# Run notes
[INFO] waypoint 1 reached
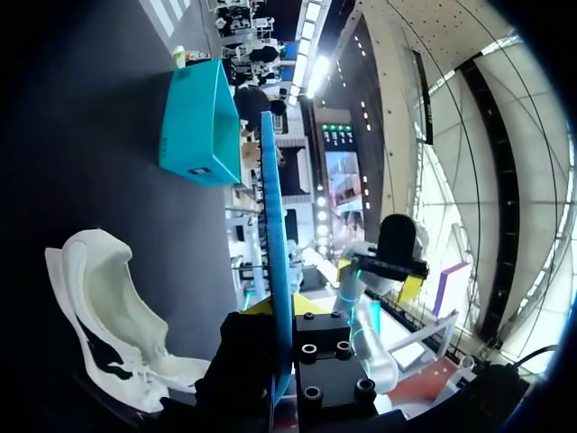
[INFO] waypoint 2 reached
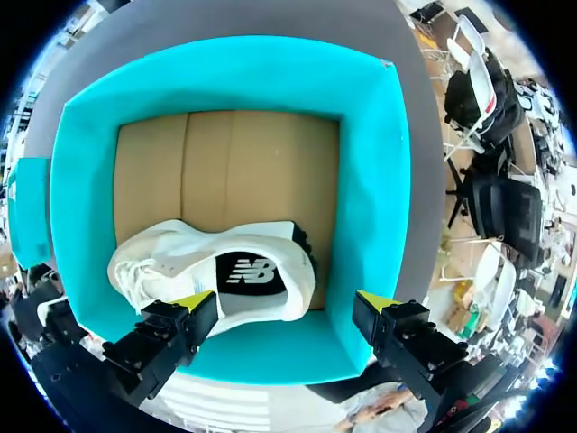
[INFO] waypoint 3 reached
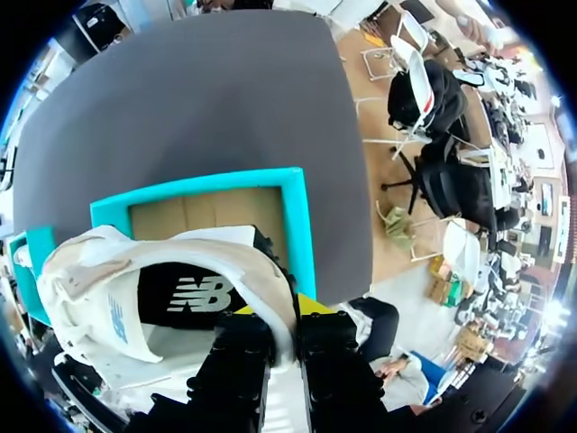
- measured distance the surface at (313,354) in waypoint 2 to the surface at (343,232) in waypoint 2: 0.15 m.
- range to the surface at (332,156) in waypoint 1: 6.50 m.
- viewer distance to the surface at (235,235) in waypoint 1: 4.42 m.
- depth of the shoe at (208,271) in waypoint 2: 0.15 m.
